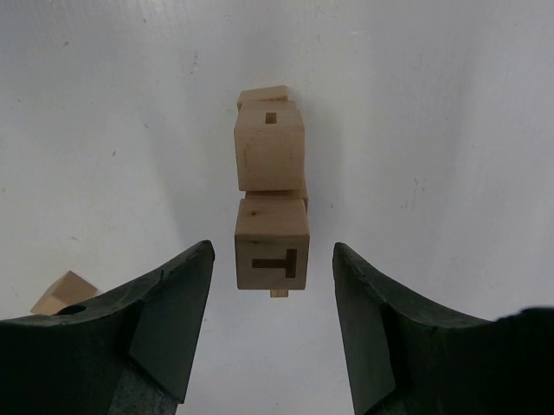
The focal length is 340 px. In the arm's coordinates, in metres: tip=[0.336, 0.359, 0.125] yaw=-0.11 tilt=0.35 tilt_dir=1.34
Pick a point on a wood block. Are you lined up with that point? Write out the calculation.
Wood block: pixel (272, 233)
Where the gripper would land: (271, 248)
Error right in the picture ≈ 0.001 m
Error up in the picture ≈ 0.013 m
Picture right, in the arm's axes = (cos(yaw), sin(yaw)) = (cos(-0.11), sin(-0.11)) = (0.994, -0.110)
Picture up, in the arm's axes = (-sin(yaw), cos(yaw)) = (0.110, 0.994)
Move = error right · picture right + error up · picture up = 0.001 · (0.994, -0.110) + 0.013 · (0.110, 0.994) = (0.002, 0.013) m
Goal = tip + move = (0.336, 0.359) + (0.002, 0.013) = (0.338, 0.372) m
Distance to move = √(0.002² + 0.013²) = 0.013 m
Lined up (within 0.02 m)? 0.013 < 0.02, so yes
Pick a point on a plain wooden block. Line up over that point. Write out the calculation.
Plain wooden block: pixel (300, 194)
Where the gripper would land: (271, 248)
Error right in the picture ≈ 0.013 m
Error up in the picture ≈ 0.016 m
Picture right, in the arm's axes = (cos(yaw), sin(yaw)) = (cos(-0.11), sin(-0.11)) = (0.994, -0.110)
Picture up, in the arm's axes = (-sin(yaw), cos(yaw)) = (0.110, 0.994)
Move = error right · picture right + error up · picture up = 0.013 · (0.994, -0.110) + 0.016 · (0.110, 0.994) = (0.015, 0.014) m
Goal = tip + move = (0.336, 0.359) + (0.015, 0.014) = (0.351, 0.373) m
Distance to move = √(0.015² + 0.014²) = 0.021 m
Lined up before the move (within 0.02 m)? 0.021 ≥ 0.02, so no
